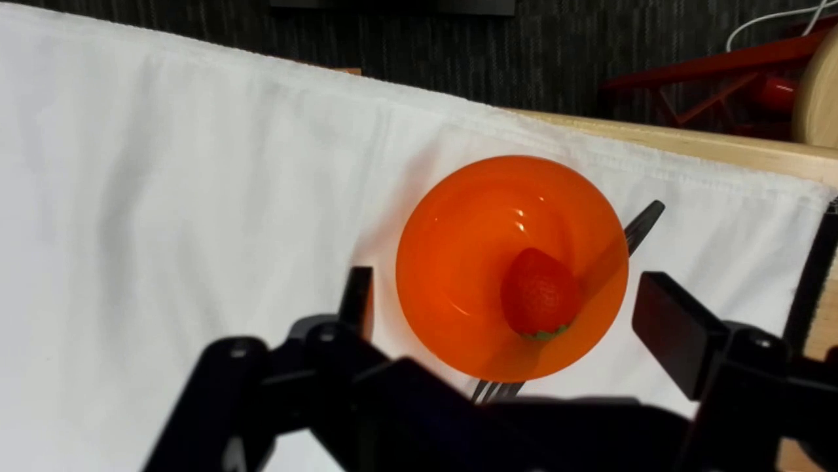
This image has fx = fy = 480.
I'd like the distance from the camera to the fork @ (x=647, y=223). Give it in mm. Maybe 288 mm.
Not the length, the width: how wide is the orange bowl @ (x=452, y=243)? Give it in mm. Approximately 121 mm.
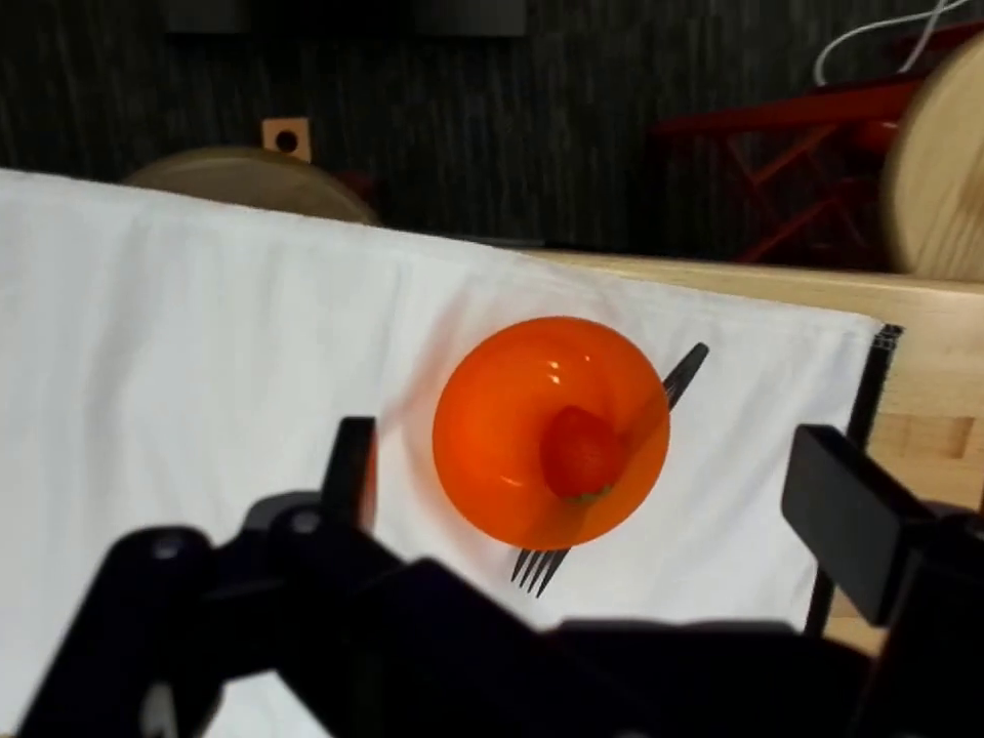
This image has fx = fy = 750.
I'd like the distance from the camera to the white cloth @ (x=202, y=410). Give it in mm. Maybe 394 mm.
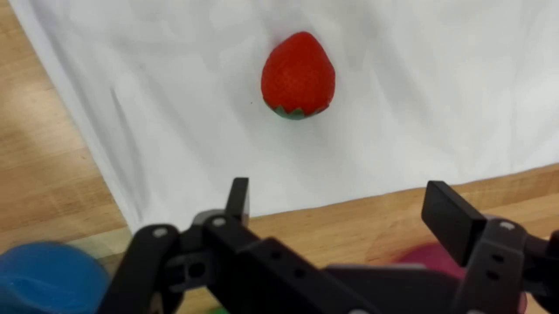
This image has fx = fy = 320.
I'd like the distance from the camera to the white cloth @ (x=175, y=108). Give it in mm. Maybe 223 mm.
